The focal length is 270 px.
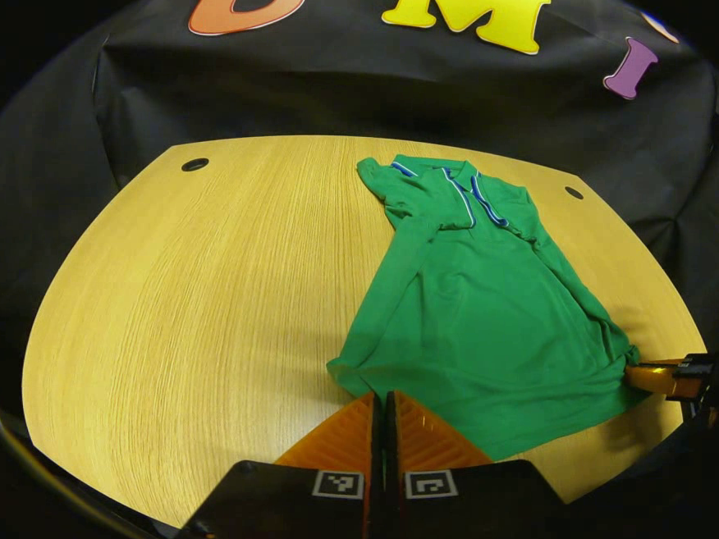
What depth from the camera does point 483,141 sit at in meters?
0.481

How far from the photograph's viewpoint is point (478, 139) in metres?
0.477

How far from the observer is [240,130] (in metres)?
0.442

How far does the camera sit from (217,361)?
0.497 ft

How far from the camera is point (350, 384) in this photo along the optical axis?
14.2 cm

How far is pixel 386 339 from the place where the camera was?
0.168 metres

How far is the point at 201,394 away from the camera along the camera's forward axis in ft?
0.441

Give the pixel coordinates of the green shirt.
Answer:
[484, 308]

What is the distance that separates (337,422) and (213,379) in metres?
0.104

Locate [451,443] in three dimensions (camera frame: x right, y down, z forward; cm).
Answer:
(3.3, 7.5, 7.4)

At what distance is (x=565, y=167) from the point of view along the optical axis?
1.585 feet

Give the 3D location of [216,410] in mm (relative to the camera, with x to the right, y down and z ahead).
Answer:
(-98, 103, 129)
